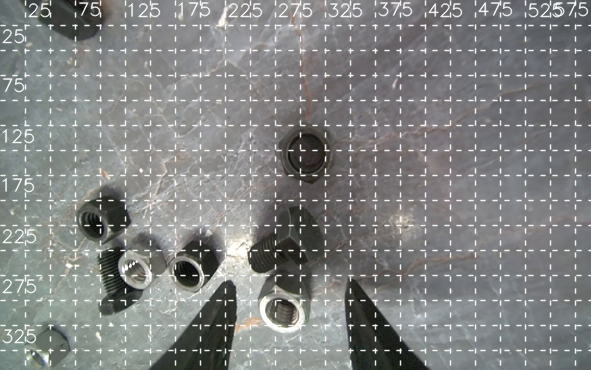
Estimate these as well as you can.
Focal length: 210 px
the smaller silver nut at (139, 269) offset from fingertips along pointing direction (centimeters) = 2.2
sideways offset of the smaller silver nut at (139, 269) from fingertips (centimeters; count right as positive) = -8.5
